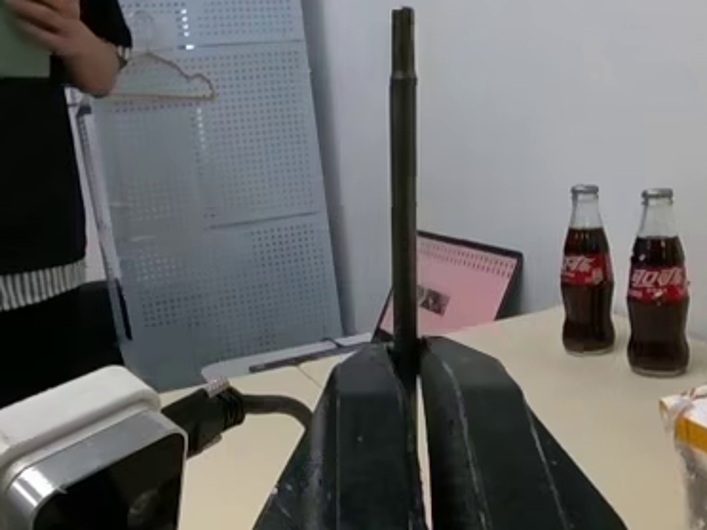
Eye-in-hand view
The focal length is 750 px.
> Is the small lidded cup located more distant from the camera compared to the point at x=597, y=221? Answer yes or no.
I can't tell, because I don't see any small lidded cup.
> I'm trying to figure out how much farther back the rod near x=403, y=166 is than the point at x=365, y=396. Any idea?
The rod near x=403, y=166 sits 0.022 meters further back.
